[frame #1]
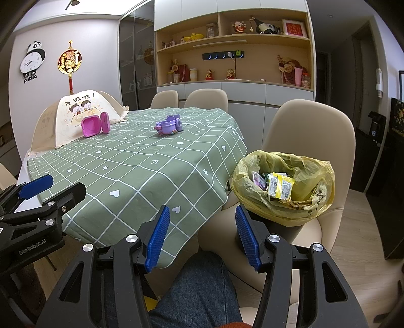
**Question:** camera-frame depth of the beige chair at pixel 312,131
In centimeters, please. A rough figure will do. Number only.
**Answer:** 49

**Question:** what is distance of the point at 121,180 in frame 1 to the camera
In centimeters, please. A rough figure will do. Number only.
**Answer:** 22

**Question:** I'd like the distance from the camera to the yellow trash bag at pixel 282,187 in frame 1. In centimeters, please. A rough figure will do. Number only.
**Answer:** 34

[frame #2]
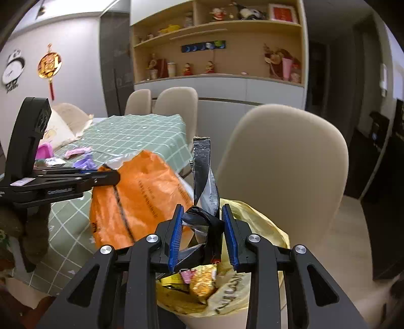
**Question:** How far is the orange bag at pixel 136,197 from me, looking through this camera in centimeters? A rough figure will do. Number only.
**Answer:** 17

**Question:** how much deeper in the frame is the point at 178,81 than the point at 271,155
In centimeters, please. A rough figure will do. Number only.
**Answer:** 80

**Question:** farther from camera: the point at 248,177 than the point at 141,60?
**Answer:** No

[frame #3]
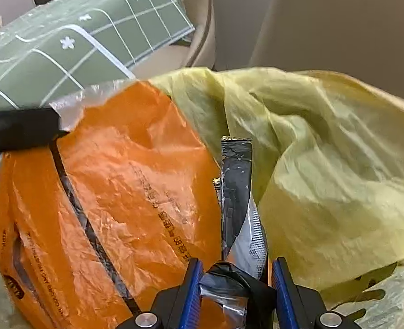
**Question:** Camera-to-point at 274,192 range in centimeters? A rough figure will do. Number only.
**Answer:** 14

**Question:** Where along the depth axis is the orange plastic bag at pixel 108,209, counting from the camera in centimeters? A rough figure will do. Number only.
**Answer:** 11

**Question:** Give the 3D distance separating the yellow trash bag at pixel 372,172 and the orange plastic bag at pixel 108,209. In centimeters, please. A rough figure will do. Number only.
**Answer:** 12

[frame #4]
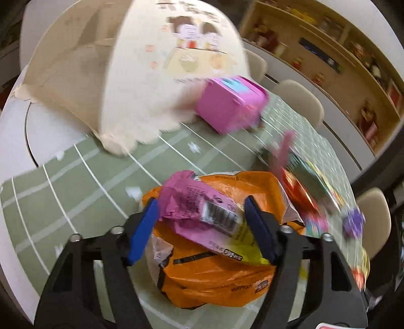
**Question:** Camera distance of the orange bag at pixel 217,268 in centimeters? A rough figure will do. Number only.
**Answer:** 9

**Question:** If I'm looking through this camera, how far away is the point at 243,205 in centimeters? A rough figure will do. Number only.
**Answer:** 11

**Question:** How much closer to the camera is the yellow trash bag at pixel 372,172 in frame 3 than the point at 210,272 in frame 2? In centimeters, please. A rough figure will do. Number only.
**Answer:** 10

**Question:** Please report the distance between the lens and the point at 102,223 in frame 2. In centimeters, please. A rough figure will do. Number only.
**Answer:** 14

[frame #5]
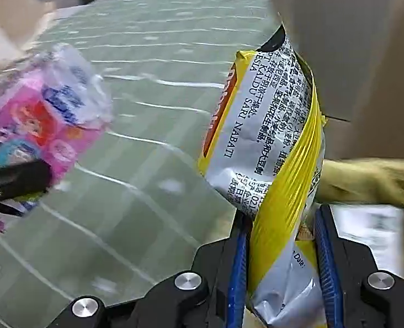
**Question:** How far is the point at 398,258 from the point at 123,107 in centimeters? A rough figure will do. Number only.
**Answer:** 30

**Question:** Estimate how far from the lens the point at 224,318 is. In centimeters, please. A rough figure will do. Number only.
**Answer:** 7

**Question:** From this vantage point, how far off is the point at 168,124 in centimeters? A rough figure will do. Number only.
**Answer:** 31

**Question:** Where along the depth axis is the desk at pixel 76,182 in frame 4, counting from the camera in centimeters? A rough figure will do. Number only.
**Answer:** 12

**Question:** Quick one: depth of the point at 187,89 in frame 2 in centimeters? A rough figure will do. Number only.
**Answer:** 96

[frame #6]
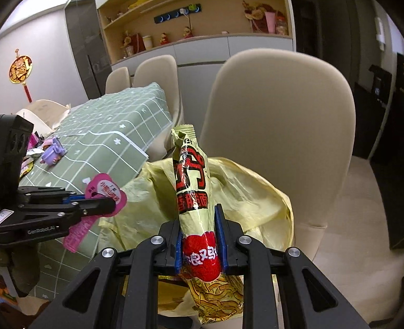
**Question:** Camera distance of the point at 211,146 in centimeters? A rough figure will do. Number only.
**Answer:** 48

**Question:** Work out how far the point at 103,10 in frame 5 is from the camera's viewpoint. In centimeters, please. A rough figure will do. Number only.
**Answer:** 78

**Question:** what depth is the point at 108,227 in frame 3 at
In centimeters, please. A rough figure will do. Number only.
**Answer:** 11

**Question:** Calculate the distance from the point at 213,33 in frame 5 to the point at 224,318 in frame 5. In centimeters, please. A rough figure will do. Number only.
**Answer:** 45

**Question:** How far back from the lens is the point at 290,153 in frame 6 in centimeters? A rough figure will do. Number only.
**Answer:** 33

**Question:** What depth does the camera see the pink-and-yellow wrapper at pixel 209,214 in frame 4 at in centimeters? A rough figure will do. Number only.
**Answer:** 10

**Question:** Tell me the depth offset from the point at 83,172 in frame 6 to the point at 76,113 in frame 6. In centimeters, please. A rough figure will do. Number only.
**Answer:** 38

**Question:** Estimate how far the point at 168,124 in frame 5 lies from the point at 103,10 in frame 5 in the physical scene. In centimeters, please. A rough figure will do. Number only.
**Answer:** 63

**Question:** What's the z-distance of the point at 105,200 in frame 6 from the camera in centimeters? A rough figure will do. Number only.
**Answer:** 15

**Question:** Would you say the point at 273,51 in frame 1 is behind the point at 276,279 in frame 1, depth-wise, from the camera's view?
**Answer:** Yes

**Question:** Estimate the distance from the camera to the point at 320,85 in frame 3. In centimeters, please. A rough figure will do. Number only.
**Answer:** 15

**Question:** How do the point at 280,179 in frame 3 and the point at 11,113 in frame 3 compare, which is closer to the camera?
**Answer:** point at 11,113 in frame 3

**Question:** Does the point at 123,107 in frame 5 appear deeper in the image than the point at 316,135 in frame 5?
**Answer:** Yes

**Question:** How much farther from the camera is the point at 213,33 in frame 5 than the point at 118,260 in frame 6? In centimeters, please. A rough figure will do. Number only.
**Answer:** 40

